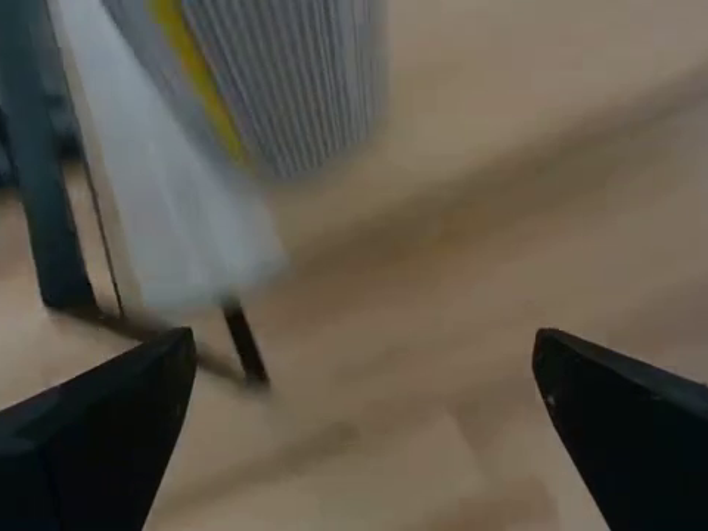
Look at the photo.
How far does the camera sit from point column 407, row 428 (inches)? Roughly 10.1 in from the viewpoint.
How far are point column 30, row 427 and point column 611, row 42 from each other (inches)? Just about 15.6 in.
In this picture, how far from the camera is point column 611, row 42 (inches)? Around 13.3 in.
